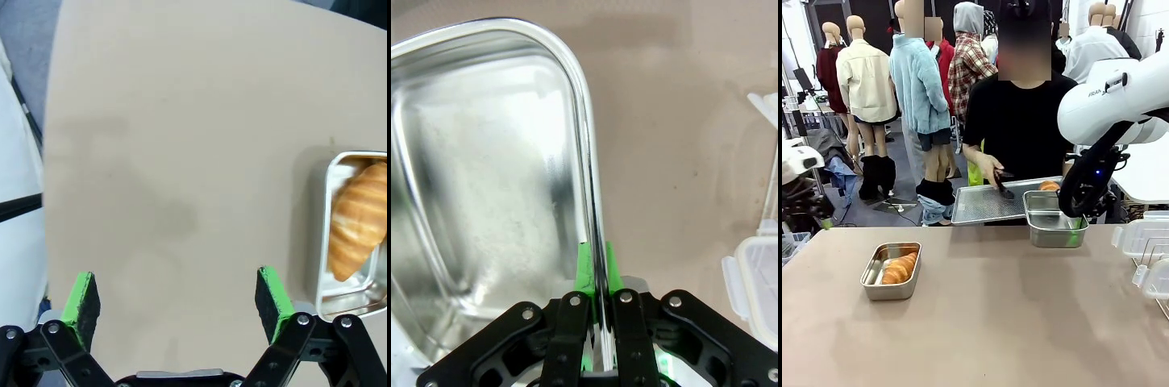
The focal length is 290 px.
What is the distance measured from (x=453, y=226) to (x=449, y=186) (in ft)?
0.182

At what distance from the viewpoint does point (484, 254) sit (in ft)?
1.117

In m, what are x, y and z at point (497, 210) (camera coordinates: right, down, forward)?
(-0.092, 0.018, 0.303)

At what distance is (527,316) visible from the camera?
99 mm

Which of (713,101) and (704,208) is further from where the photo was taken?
(704,208)

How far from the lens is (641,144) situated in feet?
0.938

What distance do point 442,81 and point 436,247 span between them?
19.8 cm

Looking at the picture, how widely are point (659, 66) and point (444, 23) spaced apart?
23.2 centimetres

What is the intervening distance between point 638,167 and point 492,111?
0.501 ft

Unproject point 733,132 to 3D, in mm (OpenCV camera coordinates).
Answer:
(149, -62, 266)

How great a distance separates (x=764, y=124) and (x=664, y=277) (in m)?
0.219

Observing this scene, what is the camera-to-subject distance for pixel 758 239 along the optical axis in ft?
0.908

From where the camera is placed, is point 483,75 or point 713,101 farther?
point 713,101

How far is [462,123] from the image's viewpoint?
10.15 inches

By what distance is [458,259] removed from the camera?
34.6 cm

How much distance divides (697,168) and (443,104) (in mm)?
261

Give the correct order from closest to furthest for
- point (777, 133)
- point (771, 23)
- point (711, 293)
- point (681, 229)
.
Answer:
point (771, 23), point (777, 133), point (681, 229), point (711, 293)

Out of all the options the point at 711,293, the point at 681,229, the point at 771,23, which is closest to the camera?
the point at 771,23

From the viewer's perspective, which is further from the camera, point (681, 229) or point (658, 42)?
point (681, 229)

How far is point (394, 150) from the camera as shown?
265 millimetres

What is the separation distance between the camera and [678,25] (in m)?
0.233

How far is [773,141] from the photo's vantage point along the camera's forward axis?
260 millimetres

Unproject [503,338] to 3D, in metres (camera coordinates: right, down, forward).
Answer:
(-0.028, 0.048, 0.088)
